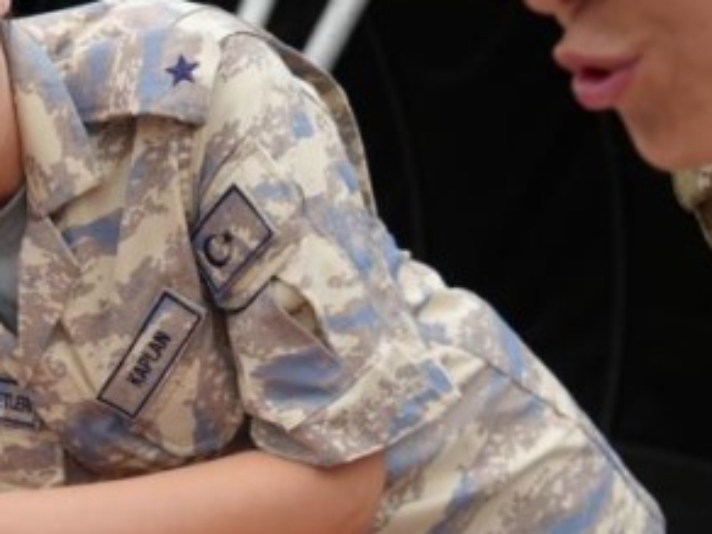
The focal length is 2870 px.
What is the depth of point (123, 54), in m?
1.879
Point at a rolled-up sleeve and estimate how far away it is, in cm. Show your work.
Location: (308, 271)
Opposite edges: (235, 37), (357, 457)
Apparent span = √((357 - 235)² + (457 - 37)²) = 437 px
Real span ≈ 28.0 cm
Distance from the camera = focal length · real span / apparent span = 2870 · 28.0 / 437 = 183.9 cm
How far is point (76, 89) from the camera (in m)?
1.888
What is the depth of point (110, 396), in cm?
191.0
